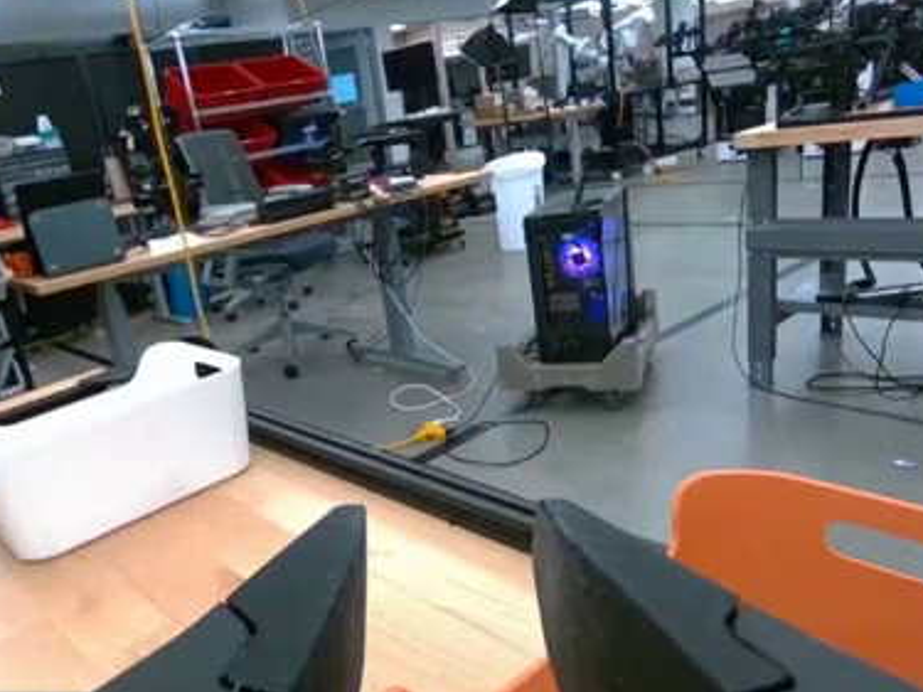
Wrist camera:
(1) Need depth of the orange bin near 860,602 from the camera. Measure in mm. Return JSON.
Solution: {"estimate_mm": 291}
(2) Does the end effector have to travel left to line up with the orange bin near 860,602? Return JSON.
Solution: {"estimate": false}
